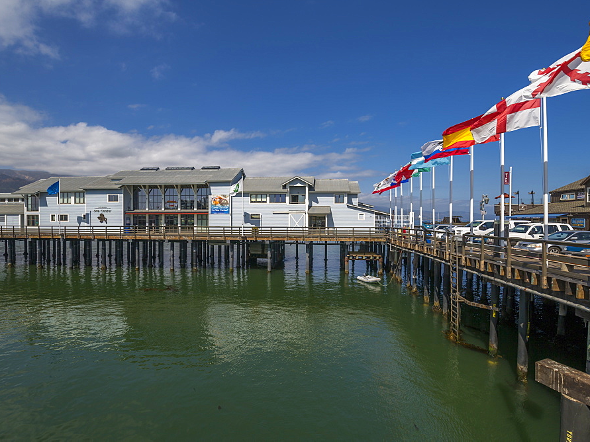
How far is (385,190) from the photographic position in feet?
123

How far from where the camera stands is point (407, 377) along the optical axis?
13883 millimetres

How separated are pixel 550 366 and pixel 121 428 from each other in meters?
11.8

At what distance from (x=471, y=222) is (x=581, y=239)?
16.9ft

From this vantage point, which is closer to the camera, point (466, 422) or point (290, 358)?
point (466, 422)

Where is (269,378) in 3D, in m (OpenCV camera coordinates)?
(-1.01, 6.35, 13.83)

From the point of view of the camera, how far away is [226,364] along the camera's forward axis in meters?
15.2

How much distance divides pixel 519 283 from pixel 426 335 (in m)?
7.05

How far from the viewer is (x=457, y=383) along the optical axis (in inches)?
520

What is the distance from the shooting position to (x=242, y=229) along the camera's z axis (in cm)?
4123

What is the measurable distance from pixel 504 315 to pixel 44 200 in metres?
54.5

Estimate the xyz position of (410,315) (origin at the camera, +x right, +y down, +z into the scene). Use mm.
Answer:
(7391, 6031, 21919)

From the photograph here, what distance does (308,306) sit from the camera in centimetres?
2435

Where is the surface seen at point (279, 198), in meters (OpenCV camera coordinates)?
(-1.91, -2.83, 42.89)

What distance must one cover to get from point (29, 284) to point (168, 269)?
487 inches

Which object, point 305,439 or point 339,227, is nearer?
point 305,439

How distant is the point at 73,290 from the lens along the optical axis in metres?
28.7

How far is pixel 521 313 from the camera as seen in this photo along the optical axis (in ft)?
41.6

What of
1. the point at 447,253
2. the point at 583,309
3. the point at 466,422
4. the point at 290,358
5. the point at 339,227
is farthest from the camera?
the point at 339,227

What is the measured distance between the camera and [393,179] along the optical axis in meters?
35.0

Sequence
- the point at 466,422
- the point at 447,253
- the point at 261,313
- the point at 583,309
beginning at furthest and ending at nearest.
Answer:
the point at 261,313 → the point at 447,253 → the point at 466,422 → the point at 583,309

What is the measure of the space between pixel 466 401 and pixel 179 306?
18.7 m

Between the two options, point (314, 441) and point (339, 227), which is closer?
point (314, 441)
